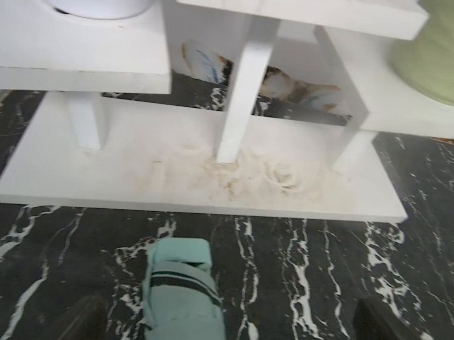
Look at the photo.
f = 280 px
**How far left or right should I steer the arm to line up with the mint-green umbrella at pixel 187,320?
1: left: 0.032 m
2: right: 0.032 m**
1

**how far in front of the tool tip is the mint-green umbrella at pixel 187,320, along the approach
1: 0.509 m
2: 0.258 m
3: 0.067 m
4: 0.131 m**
3

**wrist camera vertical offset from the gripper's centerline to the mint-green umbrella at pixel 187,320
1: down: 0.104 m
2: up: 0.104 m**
1

